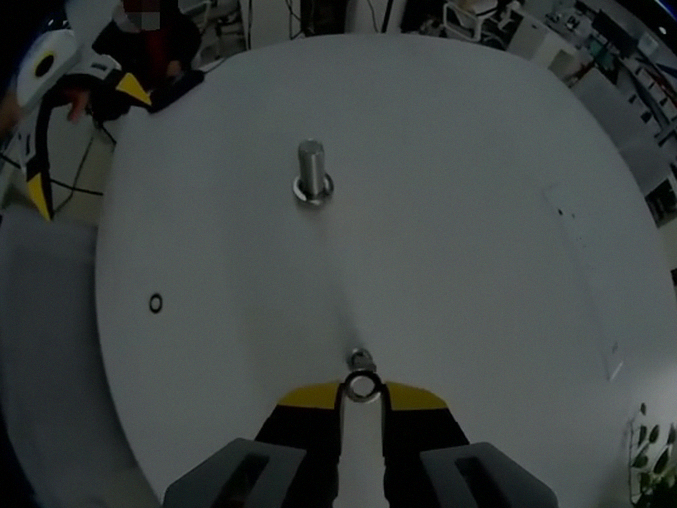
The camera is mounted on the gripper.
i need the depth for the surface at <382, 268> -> Approximately 21.4 centimeters.
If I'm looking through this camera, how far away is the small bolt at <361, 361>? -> Approximately 18.0 centimeters.
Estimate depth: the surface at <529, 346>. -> Approximately 19.0 centimeters.
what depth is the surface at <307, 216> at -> Approximately 22.9 centimeters.
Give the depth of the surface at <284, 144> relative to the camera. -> Approximately 25.9 centimeters.
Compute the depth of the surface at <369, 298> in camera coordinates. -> Approximately 20.4 centimeters.
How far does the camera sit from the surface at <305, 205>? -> Approximately 23.2 centimeters.
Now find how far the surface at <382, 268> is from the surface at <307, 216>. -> Approximately 8.1 centimeters.
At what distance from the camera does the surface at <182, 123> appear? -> Approximately 27.8 centimeters.
